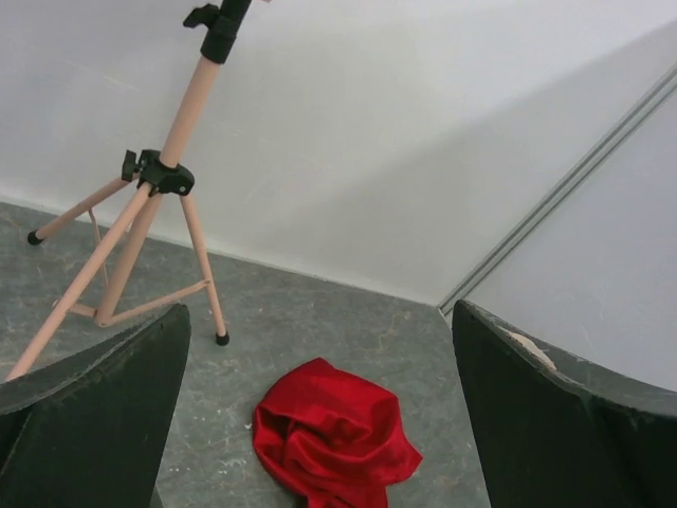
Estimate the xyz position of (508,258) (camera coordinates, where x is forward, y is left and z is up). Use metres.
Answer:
(1.123, -0.412, -0.012)

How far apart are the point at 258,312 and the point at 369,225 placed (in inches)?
12.16

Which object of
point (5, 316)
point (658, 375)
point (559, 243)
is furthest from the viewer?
point (559, 243)

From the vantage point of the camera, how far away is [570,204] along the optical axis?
3.383 feet

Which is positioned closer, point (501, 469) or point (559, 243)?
point (501, 469)

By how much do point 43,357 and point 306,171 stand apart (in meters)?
0.50

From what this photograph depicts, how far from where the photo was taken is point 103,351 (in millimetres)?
101

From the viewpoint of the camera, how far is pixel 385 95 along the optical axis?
784 millimetres

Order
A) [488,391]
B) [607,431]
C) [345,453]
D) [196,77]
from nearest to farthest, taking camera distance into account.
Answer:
[607,431] < [488,391] < [196,77] < [345,453]

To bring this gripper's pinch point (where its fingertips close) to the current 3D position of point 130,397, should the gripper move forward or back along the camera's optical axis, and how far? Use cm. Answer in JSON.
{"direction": "back", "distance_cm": 4.7}

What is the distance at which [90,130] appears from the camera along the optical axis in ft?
2.22

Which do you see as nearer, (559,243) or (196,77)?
(196,77)

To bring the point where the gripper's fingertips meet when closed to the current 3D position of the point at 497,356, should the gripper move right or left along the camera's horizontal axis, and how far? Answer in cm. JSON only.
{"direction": "right", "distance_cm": 4.5}

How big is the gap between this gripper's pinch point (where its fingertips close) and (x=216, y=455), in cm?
50.7

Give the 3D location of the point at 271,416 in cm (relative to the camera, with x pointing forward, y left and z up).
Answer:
(64.1, 9.5, -22.9)

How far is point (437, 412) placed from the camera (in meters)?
0.88

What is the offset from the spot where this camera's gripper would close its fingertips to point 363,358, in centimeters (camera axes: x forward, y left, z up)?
(72.6, -5.3, -18.0)

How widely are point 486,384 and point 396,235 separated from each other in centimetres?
89.9

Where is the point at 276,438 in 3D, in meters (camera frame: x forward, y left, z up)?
(0.625, 0.086, -0.254)

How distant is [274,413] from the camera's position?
638 millimetres

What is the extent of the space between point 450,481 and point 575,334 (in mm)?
411

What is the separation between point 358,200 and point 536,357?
32.64 inches

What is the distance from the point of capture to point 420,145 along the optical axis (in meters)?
0.87

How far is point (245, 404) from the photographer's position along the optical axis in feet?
2.14

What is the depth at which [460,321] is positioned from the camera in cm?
14.2

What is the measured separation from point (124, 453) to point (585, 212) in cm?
107.7

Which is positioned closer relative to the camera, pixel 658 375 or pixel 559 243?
pixel 658 375
